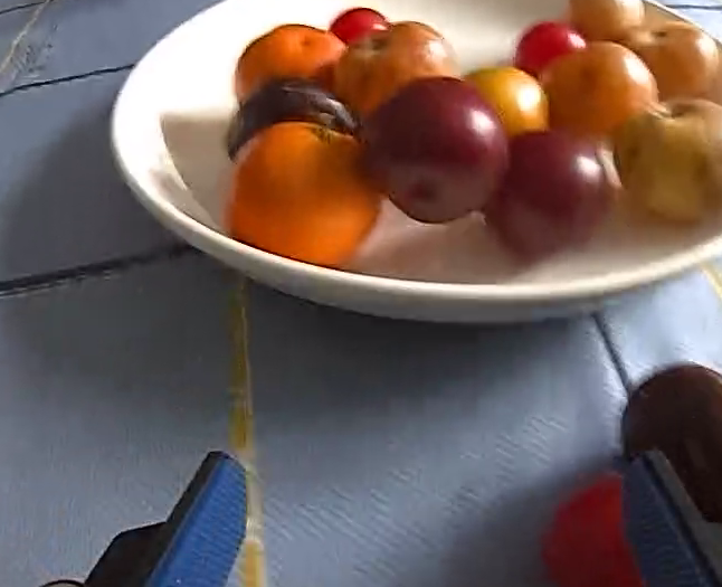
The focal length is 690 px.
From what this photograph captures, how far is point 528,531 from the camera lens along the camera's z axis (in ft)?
0.509

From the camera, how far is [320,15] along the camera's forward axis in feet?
1.059

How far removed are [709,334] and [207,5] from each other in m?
0.357

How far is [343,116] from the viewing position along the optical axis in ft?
0.689

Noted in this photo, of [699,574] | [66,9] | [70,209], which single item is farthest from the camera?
[66,9]

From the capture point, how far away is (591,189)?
18.8 cm

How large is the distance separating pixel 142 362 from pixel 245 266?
53mm

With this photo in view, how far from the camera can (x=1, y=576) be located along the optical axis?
0.153 metres

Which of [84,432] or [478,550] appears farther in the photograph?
[84,432]

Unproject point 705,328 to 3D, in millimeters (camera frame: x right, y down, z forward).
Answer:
(107, 11, 194)

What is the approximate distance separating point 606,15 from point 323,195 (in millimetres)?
171

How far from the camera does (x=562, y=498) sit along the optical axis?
6.33 inches

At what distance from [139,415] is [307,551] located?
6.5 centimetres

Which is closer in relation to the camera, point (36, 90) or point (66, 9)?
point (36, 90)

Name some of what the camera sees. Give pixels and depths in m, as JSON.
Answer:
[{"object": "white bowl", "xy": [444, 294], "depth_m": 0.158}, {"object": "dark plum", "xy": [697, 442], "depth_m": 0.135}]

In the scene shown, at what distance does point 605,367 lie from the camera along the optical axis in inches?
7.38

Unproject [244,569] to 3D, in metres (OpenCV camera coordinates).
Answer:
(-0.029, 0.066, 0.154)

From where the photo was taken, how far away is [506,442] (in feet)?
0.570
